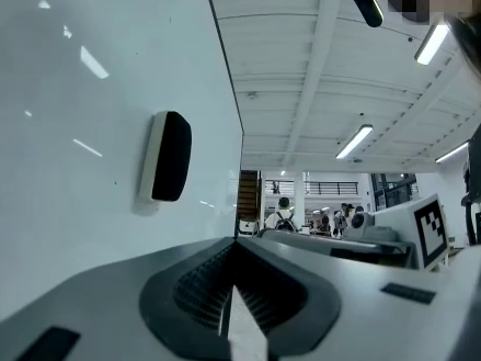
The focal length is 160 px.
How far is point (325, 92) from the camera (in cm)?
208.6
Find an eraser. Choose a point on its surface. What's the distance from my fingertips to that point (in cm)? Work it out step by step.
Where the fingertips would meet: at (246, 236), depth ≈ 11.0 cm
Eraser: at (170, 155), depth ≈ 19.4 cm
Forward = object depth - fingertip depth = 19.4 - 11.0 = 8.4 cm
Right of the fingertips ≈ -8.7 cm
Down from the fingertips ≈ -5.9 cm
Distance = √(forward² + right² + down²) = √(8.4² + (-8.7)² + (-5.9)²) = 13.5 cm
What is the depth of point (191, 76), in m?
0.30
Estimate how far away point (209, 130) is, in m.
0.42
